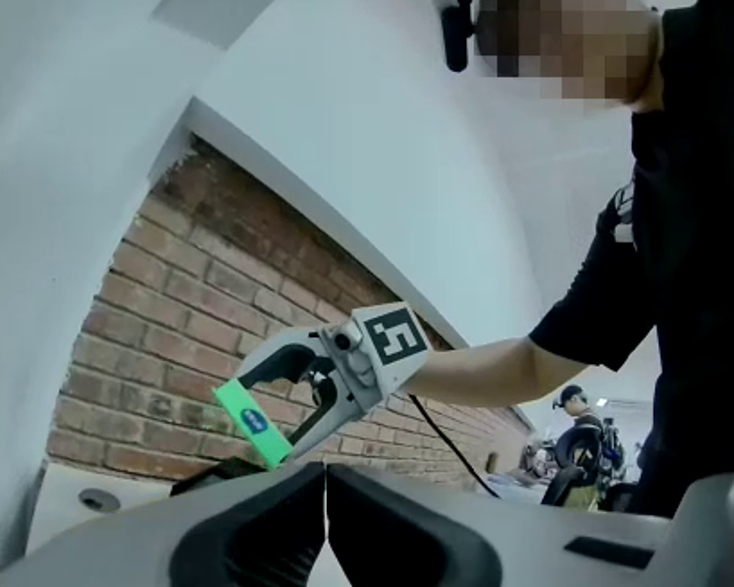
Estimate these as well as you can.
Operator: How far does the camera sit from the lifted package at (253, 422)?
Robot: Looks like 162 millimeters.
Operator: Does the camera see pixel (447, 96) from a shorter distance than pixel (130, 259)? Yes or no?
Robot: no
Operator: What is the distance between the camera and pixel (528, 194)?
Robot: It's about 2317 millimeters away.
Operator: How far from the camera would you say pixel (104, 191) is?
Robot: Pixel (104, 191) sits about 240 millimeters away.
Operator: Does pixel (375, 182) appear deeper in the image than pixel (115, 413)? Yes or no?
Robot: yes
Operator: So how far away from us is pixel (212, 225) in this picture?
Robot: Looks like 528 millimeters.
